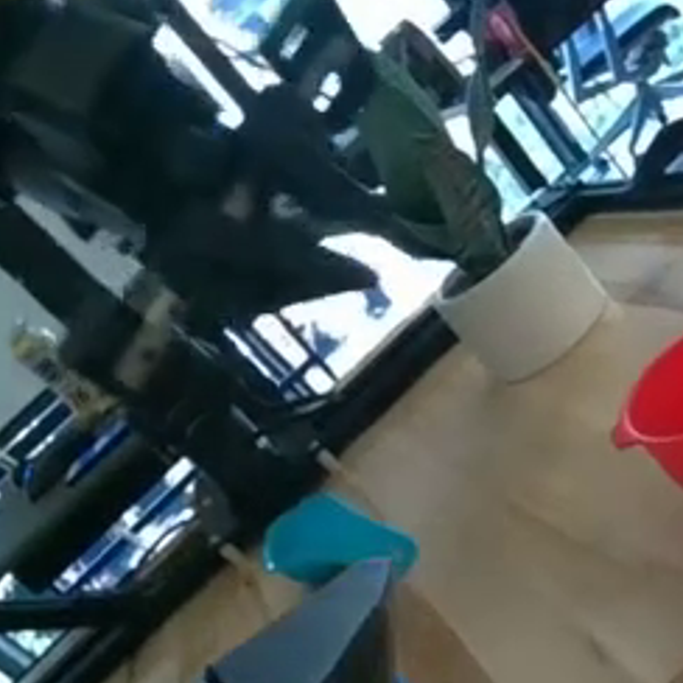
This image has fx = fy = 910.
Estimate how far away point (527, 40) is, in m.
2.490
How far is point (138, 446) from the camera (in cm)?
104.5
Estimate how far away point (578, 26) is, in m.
2.539
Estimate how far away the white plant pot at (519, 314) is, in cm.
61.1
